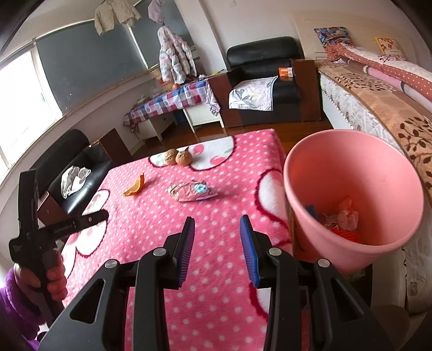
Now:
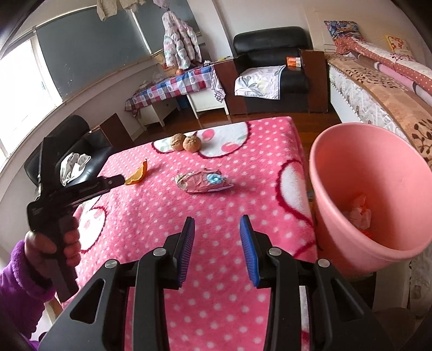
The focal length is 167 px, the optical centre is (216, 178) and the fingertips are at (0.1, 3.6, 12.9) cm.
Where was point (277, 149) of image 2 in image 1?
[259, 160]
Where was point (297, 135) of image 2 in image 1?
[280, 145]
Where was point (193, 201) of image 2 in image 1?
[183, 209]
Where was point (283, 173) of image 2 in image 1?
[262, 181]
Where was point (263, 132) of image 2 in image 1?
[247, 145]
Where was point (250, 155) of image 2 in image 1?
[234, 166]
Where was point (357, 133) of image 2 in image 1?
[335, 140]
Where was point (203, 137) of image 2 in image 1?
[193, 152]
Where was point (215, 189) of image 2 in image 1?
[201, 197]
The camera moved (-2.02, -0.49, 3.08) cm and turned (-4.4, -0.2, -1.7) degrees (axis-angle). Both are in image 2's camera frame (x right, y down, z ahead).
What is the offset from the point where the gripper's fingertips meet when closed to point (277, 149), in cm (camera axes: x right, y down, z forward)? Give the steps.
In image 1: (259, 160)
Lens distortion: too large to triangulate
Estimated depth ~ 24.6 cm
Right of the camera ~ 9.6 cm
Down from the camera ~ -4.5 cm
Offset = (right, down, depth) - fingertips = (9.6, -4.5, 24.6) - (0.1, 3.6, 12.9) = (9.5, -8.1, 11.7) cm
Between the fingers? no
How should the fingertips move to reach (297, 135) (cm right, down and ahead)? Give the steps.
In image 1: (280, 145)
Lens distortion: too large to triangulate
Estimated depth ~ 28.3 cm
Right of the camera ~ 15.3 cm
Down from the camera ~ -8.1 cm
Offset = (right, down, depth) - fingertips = (15.3, -8.1, 28.3) - (0.1, 3.6, 12.9) = (15.2, -11.7, 15.4) cm
Between the fingers? no
